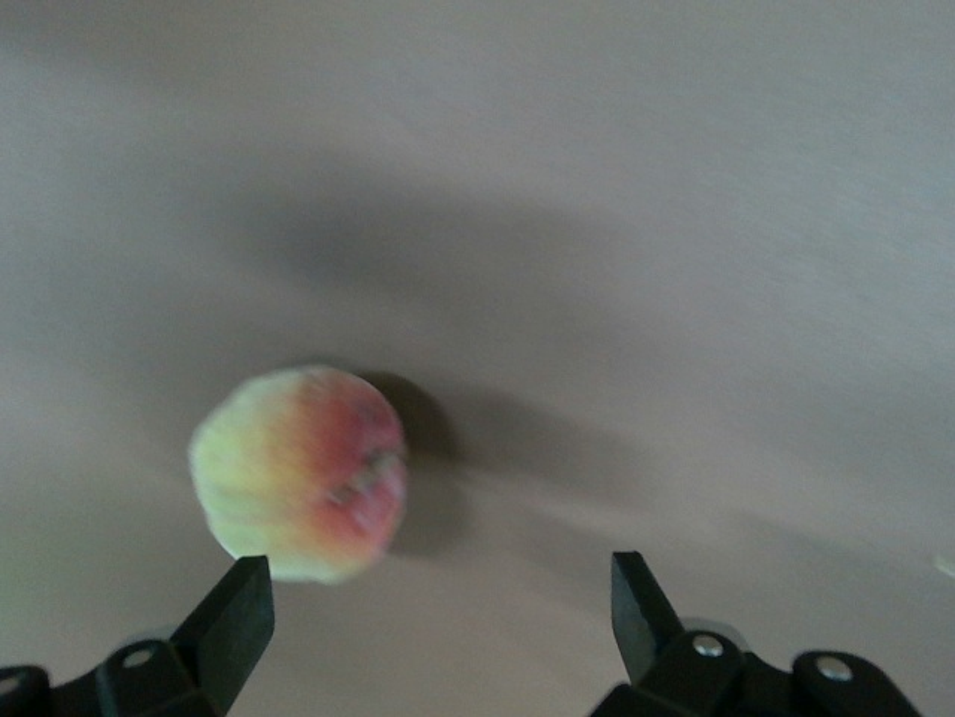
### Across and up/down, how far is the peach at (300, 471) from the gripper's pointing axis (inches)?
Left 1.9 inches, up 0.8 inches.

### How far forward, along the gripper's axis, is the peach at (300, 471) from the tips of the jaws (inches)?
1.2 inches.

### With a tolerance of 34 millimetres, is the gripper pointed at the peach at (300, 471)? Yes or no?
No.

